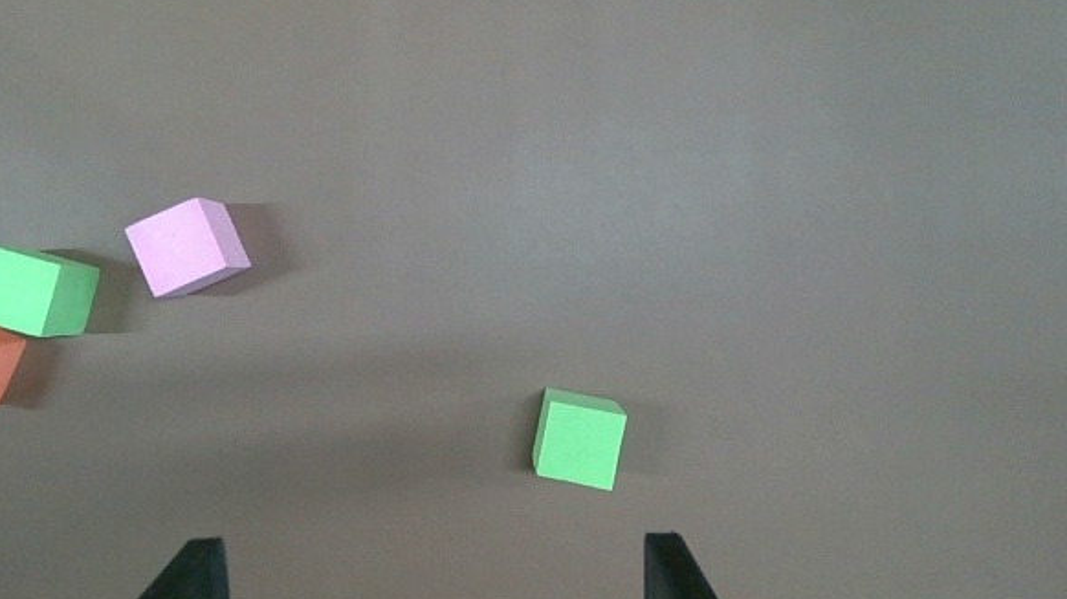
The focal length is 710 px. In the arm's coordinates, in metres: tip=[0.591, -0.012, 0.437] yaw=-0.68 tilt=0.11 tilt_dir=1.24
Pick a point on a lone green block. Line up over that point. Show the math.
Lone green block: at (580, 438)
Spot straight below the gripper: (486, 348)
Gap right in the picture: about 0.072 m
Gap up in the picture: about -0.064 m
Picture right, in the arm's axes = (cos(yaw), sin(yaw)) = (cos(-0.68), sin(-0.68)) = (0.778, -0.629)
Picture up, in the arm's axes = (-sin(yaw), cos(yaw)) = (0.629, 0.778)
Move = gap right * picture right + gap up * picture up = 0.072 * (0.778, -0.629) + (-0.064) * (0.629, 0.778) = (0.016, -0.095) m
Target = tip + move = (0.591, -0.012) + (0.016, -0.095) = (0.607, -0.107) m
Length of the move = sqrt(0.016^2 + (-0.095)^2) = 0.096 m
Lined up to begin with (within 0.02 m)? 0.096 >= 0.02, so no
